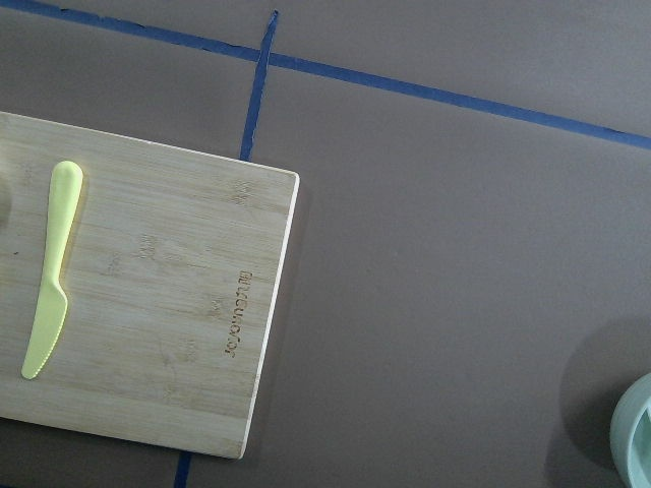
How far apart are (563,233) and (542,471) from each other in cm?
20.8

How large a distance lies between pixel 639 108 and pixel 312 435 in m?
0.395

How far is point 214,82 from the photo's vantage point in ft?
1.266

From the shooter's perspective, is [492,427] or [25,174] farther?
[492,427]

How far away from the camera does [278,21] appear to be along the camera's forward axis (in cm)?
38.6

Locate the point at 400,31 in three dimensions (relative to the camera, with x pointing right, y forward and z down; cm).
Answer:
(6.1, 39.1, -17.9)

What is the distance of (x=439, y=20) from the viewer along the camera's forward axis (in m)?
0.392

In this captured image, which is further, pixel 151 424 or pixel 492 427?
pixel 492 427

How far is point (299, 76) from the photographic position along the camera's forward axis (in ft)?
1.276

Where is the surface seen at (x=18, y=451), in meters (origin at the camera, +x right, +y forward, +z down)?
(-0.253, 0.387, 0.169)

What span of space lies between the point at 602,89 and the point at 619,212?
0.106 m

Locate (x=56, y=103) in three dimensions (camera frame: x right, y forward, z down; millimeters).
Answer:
(-217, 380, -116)

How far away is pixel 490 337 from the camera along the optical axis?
405mm

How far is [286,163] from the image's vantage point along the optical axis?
39.1 cm

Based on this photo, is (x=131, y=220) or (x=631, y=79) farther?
(x=631, y=79)

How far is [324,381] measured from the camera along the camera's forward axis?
399 mm

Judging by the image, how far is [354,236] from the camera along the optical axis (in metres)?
0.396

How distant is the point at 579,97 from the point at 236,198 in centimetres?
30.0

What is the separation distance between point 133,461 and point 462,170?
36.6cm

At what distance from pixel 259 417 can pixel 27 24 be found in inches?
14.61

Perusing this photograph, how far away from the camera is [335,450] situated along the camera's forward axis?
0.402 meters
